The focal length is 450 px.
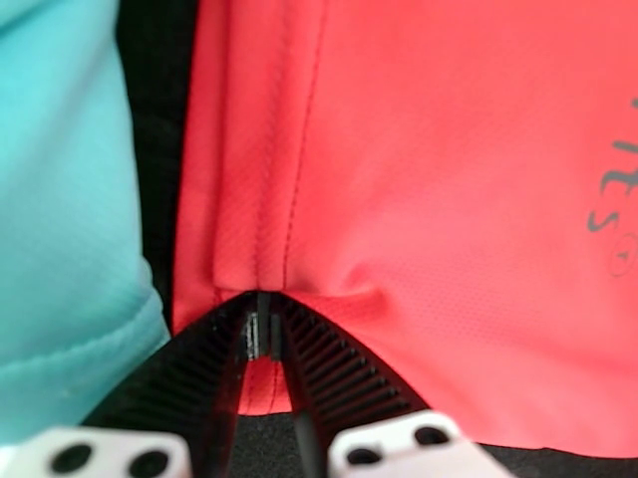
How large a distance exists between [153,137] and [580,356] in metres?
0.176

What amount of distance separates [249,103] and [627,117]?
0.414 feet

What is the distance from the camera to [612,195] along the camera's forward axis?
0.160 m

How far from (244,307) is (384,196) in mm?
52

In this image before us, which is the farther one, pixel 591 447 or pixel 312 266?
pixel 591 447

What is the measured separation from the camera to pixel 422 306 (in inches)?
5.89

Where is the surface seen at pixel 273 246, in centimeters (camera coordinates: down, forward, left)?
(0.1, 12.6, 1.3)

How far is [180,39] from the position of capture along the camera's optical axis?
0.119m

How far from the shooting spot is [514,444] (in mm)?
187

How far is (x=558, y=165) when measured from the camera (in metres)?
0.152

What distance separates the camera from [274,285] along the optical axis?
0.129m

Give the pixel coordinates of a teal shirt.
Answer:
[60, 199]

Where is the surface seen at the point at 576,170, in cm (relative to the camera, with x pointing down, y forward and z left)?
(-2.4, 15.4, -8.8)

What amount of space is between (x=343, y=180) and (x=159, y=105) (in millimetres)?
54

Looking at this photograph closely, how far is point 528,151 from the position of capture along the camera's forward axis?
147 mm

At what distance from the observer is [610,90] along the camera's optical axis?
0.148 metres

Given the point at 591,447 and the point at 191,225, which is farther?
the point at 591,447
